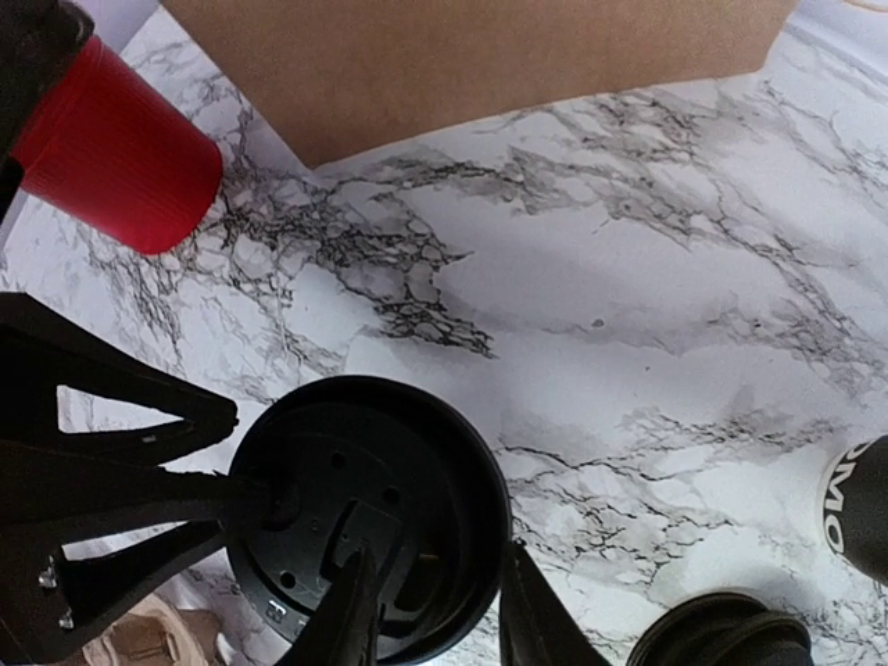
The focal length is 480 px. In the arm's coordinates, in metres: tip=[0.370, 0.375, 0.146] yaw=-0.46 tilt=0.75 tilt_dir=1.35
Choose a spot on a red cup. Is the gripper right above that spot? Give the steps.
Red cup: pixel (106, 151)
Going straight down, the gripper lands at: (449, 559)
Offset right in the image ≈ -0.201 m
Offset up in the image ≈ 0.186 m
Image right, in the arm's axes = (cos(yaw), sin(yaw)) = (cos(-0.46), sin(-0.46)) = (0.896, -0.444)
Image up, in the arm's axes = (-sin(yaw), cos(yaw)) = (0.444, 0.896)
Move = offset right · image right + offset up · image up = -0.201 · (0.896, -0.444) + 0.186 · (0.444, 0.896) = (-0.098, 0.256) m
New position = tip + move = (0.370, 0.375) + (-0.098, 0.256) = (0.272, 0.631) m
Distance to move = √((-0.098)² + 0.256²) = 0.274 m
Lined up (within 0.02 m)? 0.274 ≥ 0.02, so no
